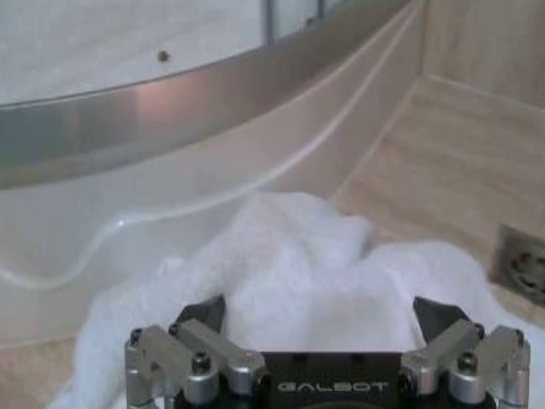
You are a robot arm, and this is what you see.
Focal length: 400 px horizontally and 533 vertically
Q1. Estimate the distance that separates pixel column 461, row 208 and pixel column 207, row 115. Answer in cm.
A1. Approximately 34.6 centimeters.

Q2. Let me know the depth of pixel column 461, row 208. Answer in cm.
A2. Approximately 51.6 centimeters.

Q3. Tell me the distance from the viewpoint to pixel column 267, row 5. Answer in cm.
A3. Approximately 43.6 centimeters.

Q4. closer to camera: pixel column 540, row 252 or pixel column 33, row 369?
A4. Pixel column 33, row 369.

